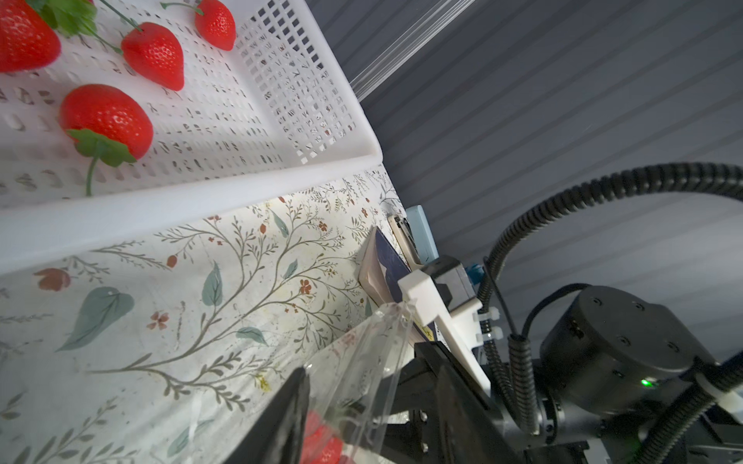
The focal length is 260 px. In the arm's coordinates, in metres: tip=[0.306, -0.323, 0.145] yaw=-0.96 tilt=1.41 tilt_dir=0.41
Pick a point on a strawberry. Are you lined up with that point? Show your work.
Strawberry: pixel (106, 123)
Going straight down, the gripper lands at: (196, 439)
Offset right in the image ≈ -0.128 m
Offset up in the image ≈ 0.105 m
Image right, in the arm's axes = (cos(yaw), sin(yaw)) = (cos(-0.96), sin(-0.96)) = (0.574, -0.819)
Image up, in the arm's axes = (-sin(yaw), cos(yaw)) = (0.819, 0.574)
Move = offset right · image right + offset up · image up = -0.128 · (0.574, -0.819) + 0.105 · (0.819, 0.574) = (0.013, 0.165) m
Goal = tip + move = (0.306, -0.323) + (0.013, 0.165) = (0.319, -0.158) m
Distance to move = √(0.013² + 0.165²) = 0.166 m
Lined up (within 0.02 m)? 0.166 ≥ 0.02, so no
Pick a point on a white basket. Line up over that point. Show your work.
White basket: pixel (261, 131)
Going straight down, the gripper lands at: (196, 439)
Offset right in the image ≈ -0.065 m (measured parallel to the ground, though from here the point appears right of the landing spot)
Offset up in the image ≈ 0.261 m
Image right, in the arm's axes = (cos(yaw), sin(yaw)) = (cos(-0.96), sin(-0.96)) = (0.574, -0.819)
Image up, in the arm's axes = (-sin(yaw), cos(yaw)) = (0.819, 0.574)
Move = offset right · image right + offset up · image up = -0.065 · (0.574, -0.819) + 0.261 · (0.819, 0.574) = (0.176, 0.203) m
Goal = tip + move = (0.306, -0.323) + (0.176, 0.203) = (0.482, -0.120) m
Distance to move = √(0.176² + 0.203²) = 0.269 m
Lined up before moving (within 0.02 m)? 0.269 ≥ 0.02, so no
